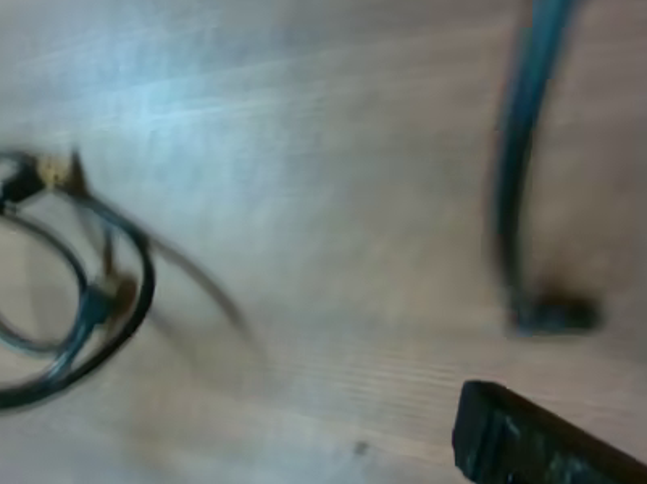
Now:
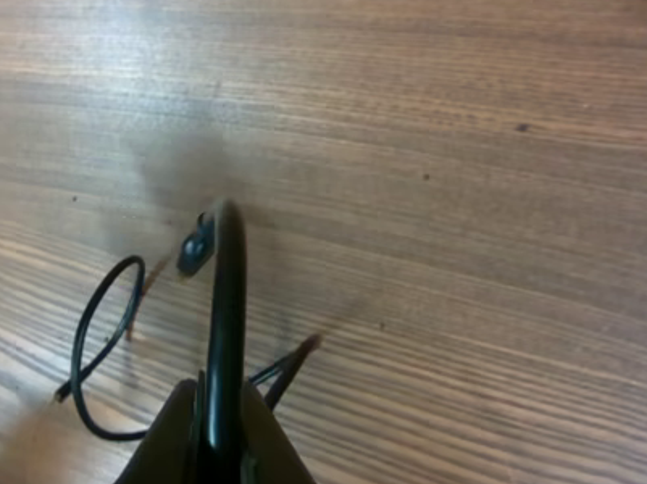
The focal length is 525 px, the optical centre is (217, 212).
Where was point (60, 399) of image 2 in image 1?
out of view
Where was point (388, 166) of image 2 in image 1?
[216, 483]
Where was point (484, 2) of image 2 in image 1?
[266, 270]
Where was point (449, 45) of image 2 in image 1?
[241, 330]
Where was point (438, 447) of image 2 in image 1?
out of view
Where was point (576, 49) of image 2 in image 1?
[399, 338]
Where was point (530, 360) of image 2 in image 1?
out of view
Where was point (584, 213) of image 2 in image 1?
out of view
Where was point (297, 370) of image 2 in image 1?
out of view
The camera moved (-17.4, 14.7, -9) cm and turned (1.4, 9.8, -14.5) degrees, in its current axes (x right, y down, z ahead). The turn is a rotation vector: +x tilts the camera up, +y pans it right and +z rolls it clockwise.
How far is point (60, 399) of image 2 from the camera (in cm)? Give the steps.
Same point in image 1: out of view, so can't triangulate
Depth ≈ 41.9 cm
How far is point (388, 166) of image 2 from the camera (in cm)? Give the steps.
Same point in image 1: (216, 483)
Lens distortion: small
Corrected for the turn = (216, 483) rotated by (-1.4, -9.8, 14.5) degrees = (53, 486)
Disparity in x = 53 - 388 = -335 px
Pixels from centre = 53 - 217 = -164 px
Depth = (focal length * move right - pixels from centre * move ahead) / disparity = (525 * (-17.4) - (-164) * (-9)) / (-335) = (-9135 - 1476) / (-335) = -10611 / (-335) = 31.7 cm
